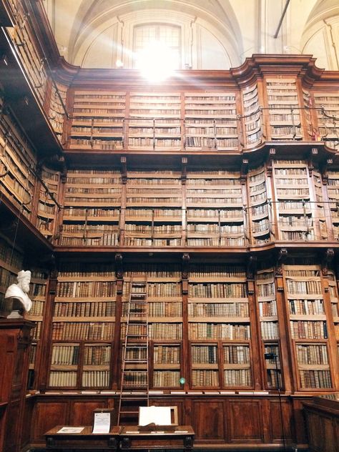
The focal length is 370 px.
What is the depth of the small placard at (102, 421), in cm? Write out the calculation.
Endpoints: (101, 412), (101, 433)
True size ≈ 20.8 cm
Apparent size = 433 - 412 = 21 px
Distance from the camera = focal length · true size / apparent size = 370 · 20.8 / 21 = 366.5 cm
